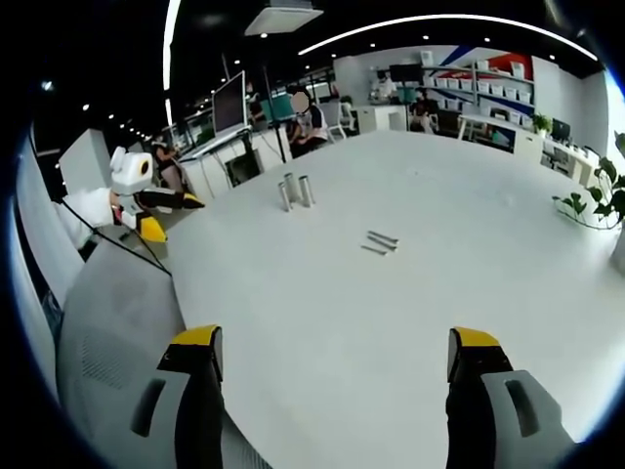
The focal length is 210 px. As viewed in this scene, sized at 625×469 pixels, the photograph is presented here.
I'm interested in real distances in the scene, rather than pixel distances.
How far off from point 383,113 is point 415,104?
876mm

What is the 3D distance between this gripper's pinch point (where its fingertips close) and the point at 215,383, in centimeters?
8.0

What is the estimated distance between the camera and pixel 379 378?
0.511ft

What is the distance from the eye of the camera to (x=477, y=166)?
49.5 cm

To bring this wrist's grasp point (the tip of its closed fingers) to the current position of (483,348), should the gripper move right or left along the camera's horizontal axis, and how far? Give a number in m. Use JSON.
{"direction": "right", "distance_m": 0.072}

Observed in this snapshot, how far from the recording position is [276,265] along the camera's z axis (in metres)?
0.30

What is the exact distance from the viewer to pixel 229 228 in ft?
1.39

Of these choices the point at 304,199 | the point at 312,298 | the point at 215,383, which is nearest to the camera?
the point at 215,383

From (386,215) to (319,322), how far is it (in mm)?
228

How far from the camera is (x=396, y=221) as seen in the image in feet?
1.12

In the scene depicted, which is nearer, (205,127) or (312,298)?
(312,298)

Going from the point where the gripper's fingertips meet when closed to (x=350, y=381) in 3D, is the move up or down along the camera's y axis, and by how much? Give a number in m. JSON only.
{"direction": "down", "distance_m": 0.071}

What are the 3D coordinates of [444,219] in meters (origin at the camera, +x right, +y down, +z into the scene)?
(0.209, -0.034, 0.321)

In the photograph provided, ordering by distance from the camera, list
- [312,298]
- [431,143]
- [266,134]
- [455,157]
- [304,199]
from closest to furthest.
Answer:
[312,298]
[304,199]
[455,157]
[431,143]
[266,134]

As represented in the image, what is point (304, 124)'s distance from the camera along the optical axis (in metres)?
2.24

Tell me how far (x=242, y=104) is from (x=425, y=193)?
2.351ft

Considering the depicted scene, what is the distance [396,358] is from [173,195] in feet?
1.40

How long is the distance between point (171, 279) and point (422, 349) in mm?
437

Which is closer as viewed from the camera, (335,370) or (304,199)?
(335,370)

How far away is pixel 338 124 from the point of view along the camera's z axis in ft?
8.12

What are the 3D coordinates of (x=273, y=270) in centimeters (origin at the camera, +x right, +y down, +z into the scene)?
(-7.7, 4.6, 29.8)

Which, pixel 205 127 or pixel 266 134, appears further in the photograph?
pixel 205 127

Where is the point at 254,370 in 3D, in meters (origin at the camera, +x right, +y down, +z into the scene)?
(-0.075, 0.140, 0.177)

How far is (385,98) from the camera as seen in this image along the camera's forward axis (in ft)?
11.55

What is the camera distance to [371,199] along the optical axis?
0.41 meters

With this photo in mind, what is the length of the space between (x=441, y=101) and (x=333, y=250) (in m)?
5.46

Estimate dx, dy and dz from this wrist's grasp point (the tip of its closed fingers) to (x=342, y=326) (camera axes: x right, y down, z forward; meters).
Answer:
(0.014, 0.033, 0.084)
